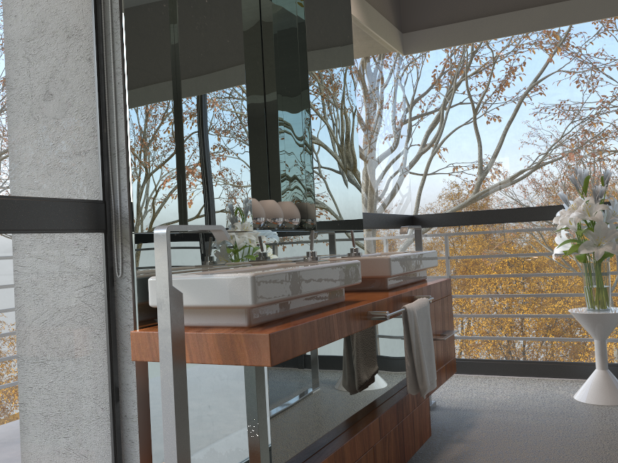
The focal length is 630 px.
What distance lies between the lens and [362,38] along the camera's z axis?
7.90m

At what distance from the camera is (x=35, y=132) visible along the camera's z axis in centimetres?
540

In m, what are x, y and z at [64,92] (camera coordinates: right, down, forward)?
(-2.23, -1.27, 5.77)

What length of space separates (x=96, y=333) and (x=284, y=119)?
306 cm

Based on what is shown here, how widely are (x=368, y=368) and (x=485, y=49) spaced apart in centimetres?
506

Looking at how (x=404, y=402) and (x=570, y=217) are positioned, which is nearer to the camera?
(x=404, y=402)

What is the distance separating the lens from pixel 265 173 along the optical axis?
2.94 m

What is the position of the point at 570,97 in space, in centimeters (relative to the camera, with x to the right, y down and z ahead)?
(240, -123, 570)

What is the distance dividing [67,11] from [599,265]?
16.6 feet

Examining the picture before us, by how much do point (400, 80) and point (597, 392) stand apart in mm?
13654

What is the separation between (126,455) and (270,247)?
97 cm

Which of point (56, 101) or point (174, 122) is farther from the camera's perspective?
point (56, 101)

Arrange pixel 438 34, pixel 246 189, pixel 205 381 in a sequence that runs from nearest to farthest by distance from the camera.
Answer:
pixel 205 381
pixel 246 189
pixel 438 34

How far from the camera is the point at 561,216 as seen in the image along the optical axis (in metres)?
3.38

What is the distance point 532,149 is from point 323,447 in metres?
4.73

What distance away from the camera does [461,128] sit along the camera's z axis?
6.40 m

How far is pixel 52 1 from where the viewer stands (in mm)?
5744

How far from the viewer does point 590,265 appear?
3.34 meters

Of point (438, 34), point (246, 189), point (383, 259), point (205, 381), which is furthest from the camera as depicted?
point (438, 34)

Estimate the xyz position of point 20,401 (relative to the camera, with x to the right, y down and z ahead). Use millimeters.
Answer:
(-2366, 1398, 5202)

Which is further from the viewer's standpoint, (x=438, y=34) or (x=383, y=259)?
(x=438, y=34)

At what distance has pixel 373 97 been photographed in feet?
50.2

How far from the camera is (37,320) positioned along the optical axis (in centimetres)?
533
